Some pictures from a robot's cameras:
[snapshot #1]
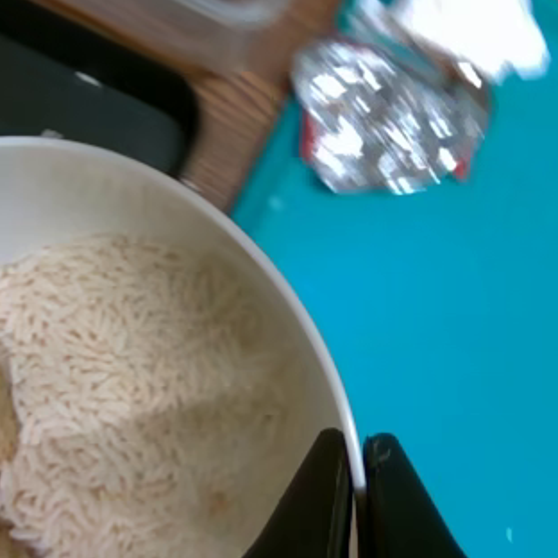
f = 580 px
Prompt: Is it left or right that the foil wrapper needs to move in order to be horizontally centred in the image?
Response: left

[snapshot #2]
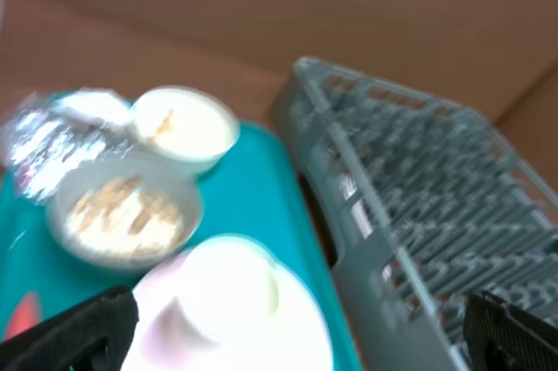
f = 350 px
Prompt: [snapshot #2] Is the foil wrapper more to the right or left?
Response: left

